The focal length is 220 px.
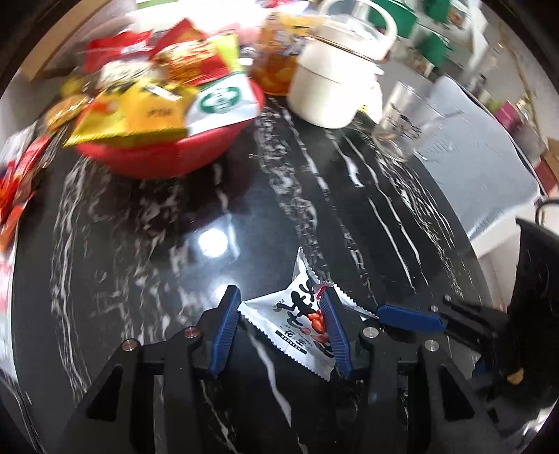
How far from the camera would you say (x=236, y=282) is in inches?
5.56

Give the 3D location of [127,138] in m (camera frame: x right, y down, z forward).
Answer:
(-0.079, -0.051, 0.084)

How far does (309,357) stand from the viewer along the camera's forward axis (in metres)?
0.115

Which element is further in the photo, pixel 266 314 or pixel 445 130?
pixel 445 130

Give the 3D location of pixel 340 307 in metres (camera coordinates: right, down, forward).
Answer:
(0.030, 0.034, 0.096)

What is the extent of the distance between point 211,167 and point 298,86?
0.158 meters

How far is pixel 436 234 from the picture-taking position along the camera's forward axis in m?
0.226

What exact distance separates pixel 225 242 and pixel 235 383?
98mm

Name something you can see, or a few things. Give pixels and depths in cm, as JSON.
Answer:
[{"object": "white peanut snack packet", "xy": [290, 321], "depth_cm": 11.6}, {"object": "black marble table", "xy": [175, 244], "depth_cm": 14.2}, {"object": "red basket", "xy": [157, 157], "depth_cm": 11.5}]

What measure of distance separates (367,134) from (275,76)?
170 millimetres

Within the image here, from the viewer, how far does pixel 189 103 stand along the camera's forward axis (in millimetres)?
117

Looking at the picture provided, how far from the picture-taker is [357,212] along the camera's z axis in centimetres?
20.1

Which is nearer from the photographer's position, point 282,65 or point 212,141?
point 212,141

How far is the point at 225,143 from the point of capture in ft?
0.504

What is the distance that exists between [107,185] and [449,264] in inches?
15.36

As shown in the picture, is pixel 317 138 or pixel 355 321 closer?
pixel 355 321

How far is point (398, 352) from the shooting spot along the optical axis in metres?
0.066

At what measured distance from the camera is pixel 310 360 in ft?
0.380
